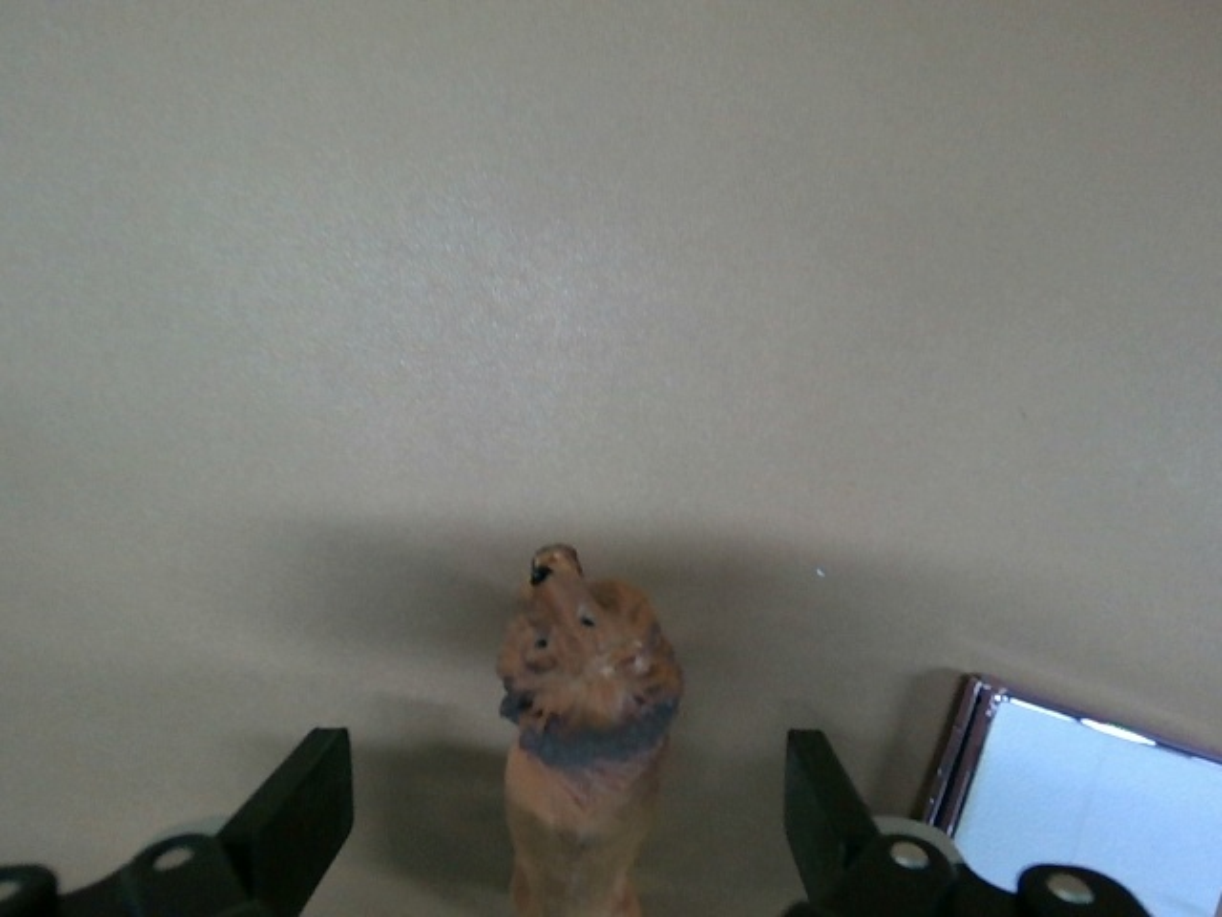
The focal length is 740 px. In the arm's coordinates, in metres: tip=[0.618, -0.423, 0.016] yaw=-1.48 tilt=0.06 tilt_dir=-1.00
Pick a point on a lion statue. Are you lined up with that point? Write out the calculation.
Lion statue: at (583, 765)
Going straight down, the gripper lands at: (570, 746)
Offset right in the image ≈ 0.003 m
Offset up in the image ≈ 0.010 m (as if seen from straight overhead; perspective puts the point's pixel below the landing spot)
Image right, in the arm's axes = (cos(yaw), sin(yaw)) = (cos(-1.48), sin(-1.48)) = (0.091, -0.996)
Image up, in the arm's axes = (-sin(yaw), cos(yaw)) = (0.996, 0.091)
Move = offset right * image right + offset up * image up = 0.003 * (0.091, -0.996) + 0.010 * (0.996, 0.091) = (0.010, -0.002) m
Goal = tip + move = (0.618, -0.423) + (0.010, -0.002) = (0.628, -0.425) m
Distance to move = sqrt(0.010^2 + (-0.002)^2) = 0.010 m
Lined up (within 0.02 m)? 0.010 < 0.02, so yes
